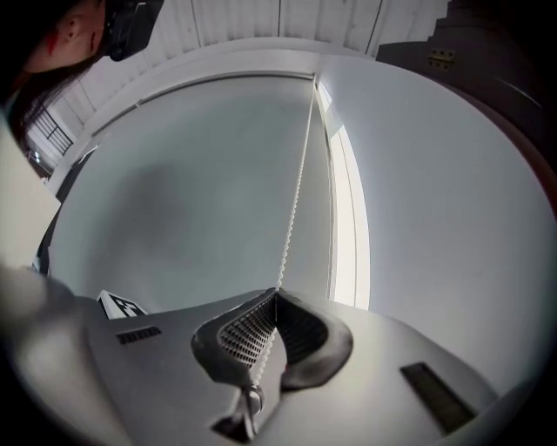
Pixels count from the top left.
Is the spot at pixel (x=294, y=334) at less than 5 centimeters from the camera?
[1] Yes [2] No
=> [2]
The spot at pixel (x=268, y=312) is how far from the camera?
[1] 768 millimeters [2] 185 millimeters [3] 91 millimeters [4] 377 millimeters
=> [3]
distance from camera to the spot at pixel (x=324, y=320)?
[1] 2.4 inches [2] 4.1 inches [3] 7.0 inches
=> [1]
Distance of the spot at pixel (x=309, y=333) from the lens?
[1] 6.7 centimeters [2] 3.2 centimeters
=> [1]
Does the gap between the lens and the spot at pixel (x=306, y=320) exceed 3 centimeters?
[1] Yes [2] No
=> [1]
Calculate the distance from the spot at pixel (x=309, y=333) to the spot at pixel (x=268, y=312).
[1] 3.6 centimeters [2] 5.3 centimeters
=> [1]
